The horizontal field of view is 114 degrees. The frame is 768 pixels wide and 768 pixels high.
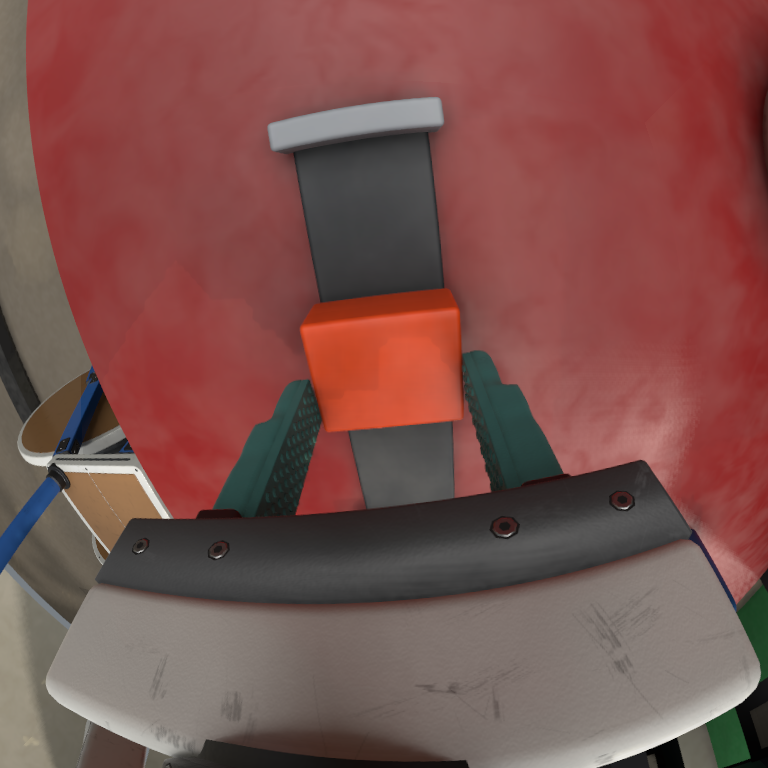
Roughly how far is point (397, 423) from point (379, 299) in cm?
5.0

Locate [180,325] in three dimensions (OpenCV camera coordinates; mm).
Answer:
(-103, -30, 176)

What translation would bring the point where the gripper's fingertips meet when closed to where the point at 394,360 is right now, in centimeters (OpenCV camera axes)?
(0.2, -1.0, -1.2)

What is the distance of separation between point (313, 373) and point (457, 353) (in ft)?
0.178

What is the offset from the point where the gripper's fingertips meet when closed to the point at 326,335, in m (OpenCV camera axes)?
(-0.022, -0.019, -0.016)

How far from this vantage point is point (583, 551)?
0.048m

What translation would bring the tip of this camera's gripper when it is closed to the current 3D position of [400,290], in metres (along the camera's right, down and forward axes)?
(0.005, -0.041, 0.009)

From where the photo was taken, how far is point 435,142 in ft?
0.439

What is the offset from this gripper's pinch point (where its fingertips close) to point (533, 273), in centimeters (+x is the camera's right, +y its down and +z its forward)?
(6.5, -5.1, 0.7)

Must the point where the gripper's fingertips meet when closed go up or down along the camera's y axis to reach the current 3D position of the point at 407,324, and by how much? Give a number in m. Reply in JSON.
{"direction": "up", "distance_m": 0.022}

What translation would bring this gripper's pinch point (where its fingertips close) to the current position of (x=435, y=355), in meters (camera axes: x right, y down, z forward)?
(0.017, -0.012, -0.013)

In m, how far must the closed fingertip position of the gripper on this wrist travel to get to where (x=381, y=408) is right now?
0.009

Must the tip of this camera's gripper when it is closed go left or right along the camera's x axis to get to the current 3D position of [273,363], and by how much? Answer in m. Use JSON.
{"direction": "left", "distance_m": 0.056}

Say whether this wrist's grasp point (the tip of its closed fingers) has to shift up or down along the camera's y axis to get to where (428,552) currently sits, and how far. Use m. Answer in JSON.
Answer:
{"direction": "down", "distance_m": 0.024}

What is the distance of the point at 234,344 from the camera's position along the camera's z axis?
0.181 m

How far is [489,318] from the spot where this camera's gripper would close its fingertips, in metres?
0.059

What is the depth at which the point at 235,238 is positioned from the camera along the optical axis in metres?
0.155

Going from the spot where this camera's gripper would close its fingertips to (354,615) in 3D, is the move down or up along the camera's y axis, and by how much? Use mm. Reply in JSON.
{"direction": "down", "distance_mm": 31}

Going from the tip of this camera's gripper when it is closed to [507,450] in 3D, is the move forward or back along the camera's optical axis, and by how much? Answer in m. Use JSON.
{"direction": "back", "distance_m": 0.062}

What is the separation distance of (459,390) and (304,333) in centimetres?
6.2
